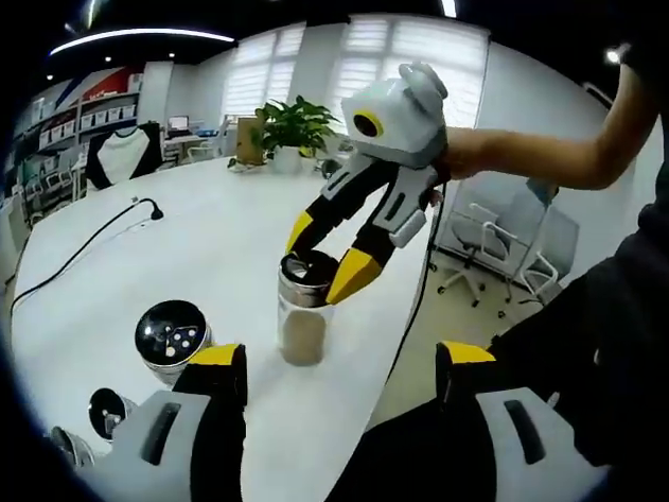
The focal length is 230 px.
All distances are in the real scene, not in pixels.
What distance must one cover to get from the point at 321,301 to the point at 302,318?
0.03 meters

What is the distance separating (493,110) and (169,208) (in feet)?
8.28

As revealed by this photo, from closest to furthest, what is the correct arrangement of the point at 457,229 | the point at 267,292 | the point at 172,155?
the point at 267,292 < the point at 457,229 < the point at 172,155

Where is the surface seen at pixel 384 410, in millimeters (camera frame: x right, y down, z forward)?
(220, 731, 816)

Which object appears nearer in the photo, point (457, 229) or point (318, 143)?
point (318, 143)

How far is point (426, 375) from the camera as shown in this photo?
1001 millimetres

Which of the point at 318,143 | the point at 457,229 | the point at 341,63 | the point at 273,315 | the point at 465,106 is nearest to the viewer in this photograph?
the point at 273,315

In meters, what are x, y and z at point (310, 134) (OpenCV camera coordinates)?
(-0.109, -0.503, 0.869)

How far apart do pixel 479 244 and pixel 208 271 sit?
159.8 cm

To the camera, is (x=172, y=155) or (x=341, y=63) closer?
(x=341, y=63)

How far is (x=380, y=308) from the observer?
1.064 feet

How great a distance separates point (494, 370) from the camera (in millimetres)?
74

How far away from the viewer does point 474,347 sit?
0.10m

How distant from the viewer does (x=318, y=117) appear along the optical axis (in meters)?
0.86

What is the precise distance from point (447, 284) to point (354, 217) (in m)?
1.40

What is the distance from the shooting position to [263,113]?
2.687ft

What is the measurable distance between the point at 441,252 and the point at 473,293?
65.3cm

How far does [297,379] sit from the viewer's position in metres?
0.21

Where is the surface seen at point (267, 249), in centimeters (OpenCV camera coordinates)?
(-12.5, -0.2, 40.7)

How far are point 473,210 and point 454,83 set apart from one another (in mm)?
1366

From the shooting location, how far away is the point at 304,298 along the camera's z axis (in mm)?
169

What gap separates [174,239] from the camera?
0.37 m

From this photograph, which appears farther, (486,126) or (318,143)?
(486,126)
